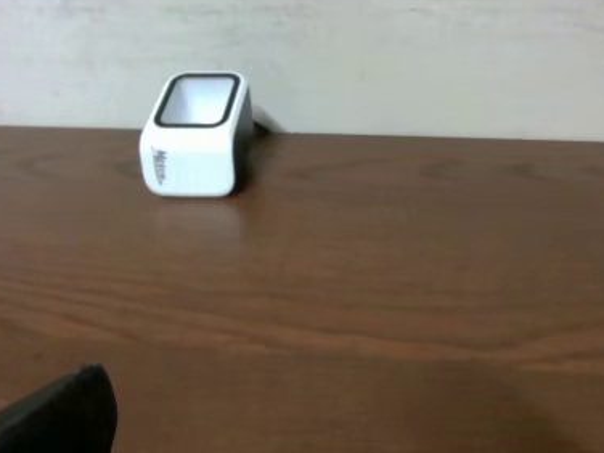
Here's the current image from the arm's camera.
Operator: How far away does the point at (503, 249) sit from the point where this was shot?
A) 0.399 m
B) 0.804 m
C) 0.198 m
Robot: A
Operator: Tell me the distance from the viewpoint to the point at (161, 392).
A) 0.653 m
B) 0.315 m
C) 1.352 m
Robot: B
Operator: Please tell me the depth of the point at (164, 97) as seen from the camera.
A) 0.292 m
B) 0.523 m
C) 0.935 m
Robot: B
Operator: Tell which is farther away: the point at (261, 373) or the point at (89, 69).
A) the point at (89, 69)
B) the point at (261, 373)
Robot: A
Operator: What's the distance between the point at (211, 336) and the point at (503, 249)?
A) 0.122 m
B) 0.230 m
Robot: B
Operator: Where along the depth axis is the point at (126, 145), counting from the camera?
A) 0.881 m
B) 0.626 m
Robot: B
Operator: Tell me how far into the scene the point at (211, 336) sits, measured from the camera.
A) 0.350 m
B) 1.170 m
C) 0.639 m
D) 2.140 m
Robot: A
Operator: Work out how far the point at (261, 373) is from the point at (126, 145).
A) 0.399 m
B) 0.201 m
C) 0.102 m
Robot: A
